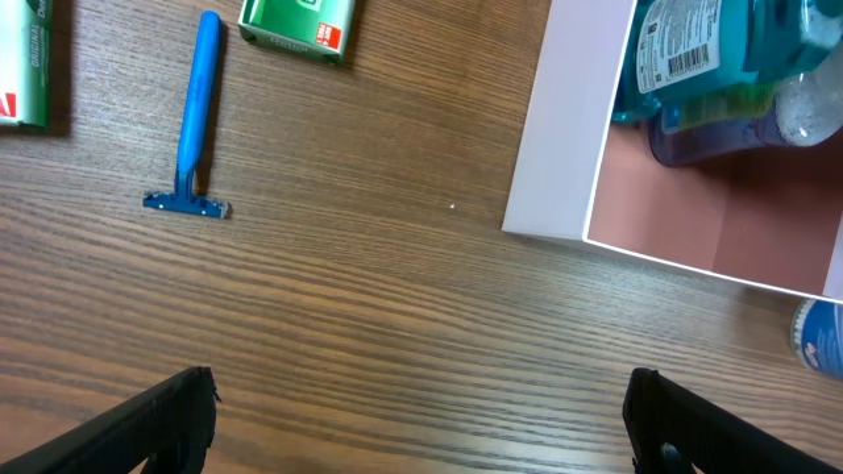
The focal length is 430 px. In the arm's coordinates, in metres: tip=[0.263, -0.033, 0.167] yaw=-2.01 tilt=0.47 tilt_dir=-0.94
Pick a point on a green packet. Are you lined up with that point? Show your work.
Green packet: at (24, 30)
Where the gripper would land: (352, 276)
Offset right in the image ~ -0.160 m
Offset up in the image ~ 0.126 m
Image right, in the arm's axes = (cos(yaw), sin(yaw)) = (cos(-2.01), sin(-2.01)) = (-0.425, -0.905)
Image up, in the arm's axes = (-sin(yaw), cos(yaw)) = (0.905, -0.425)
Move = offset right * image right + offset up * image up = -0.160 * (-0.425, -0.905) + 0.126 * (0.905, -0.425) = (0.182, 0.091) m
New position = tip + move = (0.263, -0.033) + (0.182, 0.091) = (0.445, 0.058) m
Distance to move = sqrt(0.182**2 + 0.091**2) = 0.203 m
Lined up (within 0.02 m)? 0.203 >= 0.02, so no
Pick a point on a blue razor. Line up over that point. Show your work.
Blue razor: at (179, 202)
Where the gripper would land: (352, 276)
Offset right in the image ~ -0.097 m
Offset up in the image ~ 0.045 m
Image right, in the arm's axes = (cos(yaw), sin(yaw)) = (cos(-2.01), sin(-2.01)) = (-0.425, -0.905)
Image up, in the arm's axes = (-sin(yaw), cos(yaw)) = (0.905, -0.425)
Move = offset right * image right + offset up * image up = -0.097 * (-0.425, -0.905) + 0.045 * (0.905, -0.425) = (0.082, 0.069) m
New position = tip + move = (0.263, -0.033) + (0.082, 0.069) = (0.345, 0.036) m
Distance to move = sqrt(0.082**2 + 0.069**2) = 0.107 m
Lined up to begin with (within 0.02 m)? 0.107 >= 0.02, so no
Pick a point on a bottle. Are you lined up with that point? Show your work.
Bottle: at (709, 45)
Where the gripper would land: (352, 276)
Offset right in the image ~ 0.175 m
Offset up in the image ~ 0.130 m
Image right, in the arm's axes = (cos(yaw), sin(yaw)) = (cos(-2.01), sin(-2.01)) = (-0.425, -0.905)
Image up, in the arm's axes = (-sin(yaw), cos(yaw)) = (0.905, -0.425)
Move = offset right * image right + offset up * image up = 0.175 * (-0.425, -0.905) + 0.130 * (0.905, -0.425) = (0.043, -0.214) m
New position = tip + move = (0.263, -0.033) + (0.043, -0.214) = (0.306, -0.247) m
Distance to move = sqrt(0.043**2 + (-0.214)**2) = 0.218 m
Lined up (within 0.02 m)? 0.218 >= 0.02, so no
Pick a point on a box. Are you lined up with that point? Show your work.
Box: at (303, 26)
Where the gripper would land: (352, 276)
Offset right in the image ~ -0.030 m
Offset up in the image ~ 0.141 m
Image right, in the arm's axes = (cos(yaw), sin(yaw)) = (cos(-2.01), sin(-2.01)) = (-0.425, -0.905)
Image up, in the arm's axes = (-sin(yaw), cos(yaw)) = (0.905, -0.425)
Move = offset right * image right + offset up * image up = -0.030 * (-0.425, -0.905) + 0.141 * (0.905, -0.425) = (0.140, -0.033) m
New position = tip + move = (0.263, -0.033) + (0.140, -0.033) = (0.403, -0.066) m
Distance to move = sqrt(0.140**2 + (-0.033)**2) = 0.144 m
Lined up (within 0.02 m)? 0.144 >= 0.02, so no
